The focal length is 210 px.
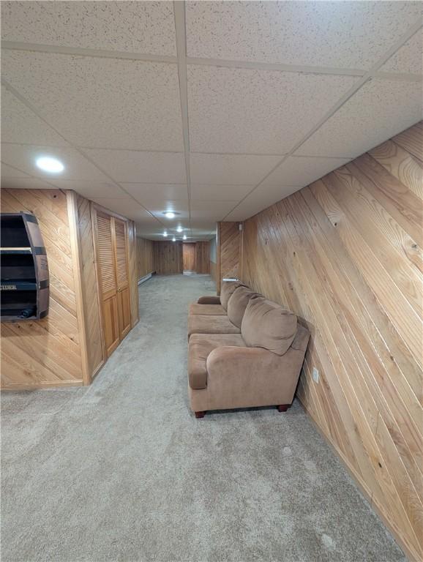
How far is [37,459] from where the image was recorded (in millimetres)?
1534

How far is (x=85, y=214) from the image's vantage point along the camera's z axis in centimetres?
243

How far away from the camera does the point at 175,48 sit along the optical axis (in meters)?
0.65

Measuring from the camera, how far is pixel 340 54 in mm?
661

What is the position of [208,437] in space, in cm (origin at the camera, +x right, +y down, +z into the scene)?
(-2, 130, 174)

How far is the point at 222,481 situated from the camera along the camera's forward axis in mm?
1403

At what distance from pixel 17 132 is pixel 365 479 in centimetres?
284

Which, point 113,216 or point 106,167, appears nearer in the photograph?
point 106,167

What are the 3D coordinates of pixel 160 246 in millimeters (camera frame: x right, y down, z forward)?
(-3004, -2053, 12414)

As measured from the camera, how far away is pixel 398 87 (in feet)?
2.60

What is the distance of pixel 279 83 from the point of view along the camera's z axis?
0.77 m

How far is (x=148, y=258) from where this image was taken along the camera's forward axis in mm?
10719

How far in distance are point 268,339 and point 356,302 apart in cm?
79

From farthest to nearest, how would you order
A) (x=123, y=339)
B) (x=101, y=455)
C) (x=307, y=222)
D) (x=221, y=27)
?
(x=123, y=339), (x=307, y=222), (x=101, y=455), (x=221, y=27)

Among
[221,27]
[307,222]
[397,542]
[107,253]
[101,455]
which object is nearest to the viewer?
[221,27]

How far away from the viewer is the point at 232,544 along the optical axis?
111 cm

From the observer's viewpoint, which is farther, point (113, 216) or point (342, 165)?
point (113, 216)

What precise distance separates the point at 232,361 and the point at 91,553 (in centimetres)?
130

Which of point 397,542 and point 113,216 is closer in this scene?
point 397,542

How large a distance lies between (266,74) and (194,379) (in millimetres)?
1953

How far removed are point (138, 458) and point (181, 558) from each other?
64 cm

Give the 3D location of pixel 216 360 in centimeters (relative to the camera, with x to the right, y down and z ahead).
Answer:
(5, 70, 184)

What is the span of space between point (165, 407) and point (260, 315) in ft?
4.32
